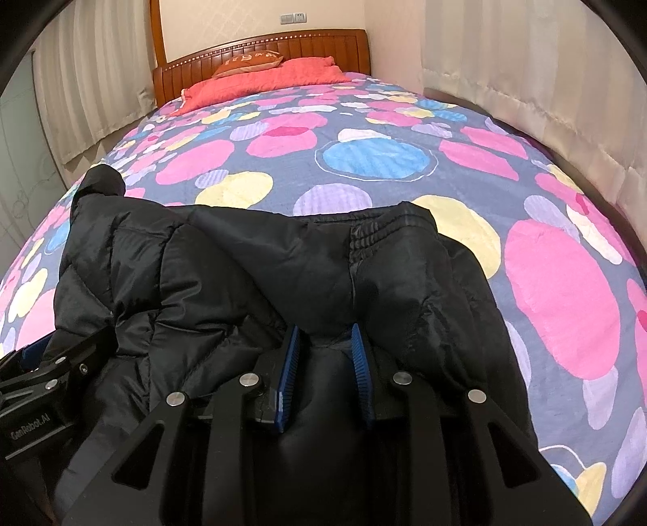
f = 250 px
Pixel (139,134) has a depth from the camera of 80.1 cm.
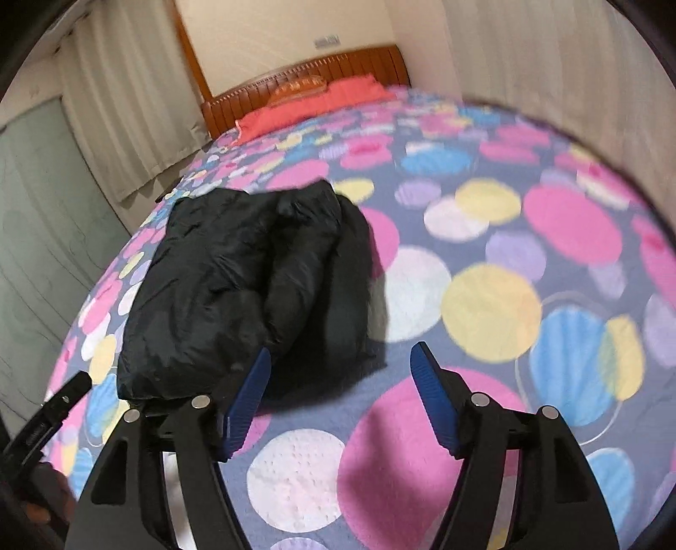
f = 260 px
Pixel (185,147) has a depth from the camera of 152.8 cm.
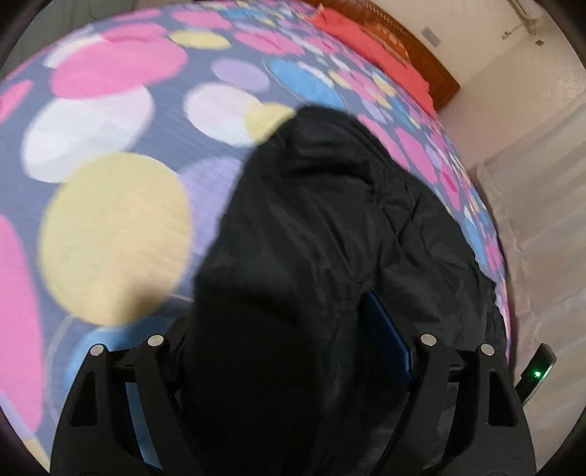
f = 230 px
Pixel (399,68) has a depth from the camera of 90.7 cm.
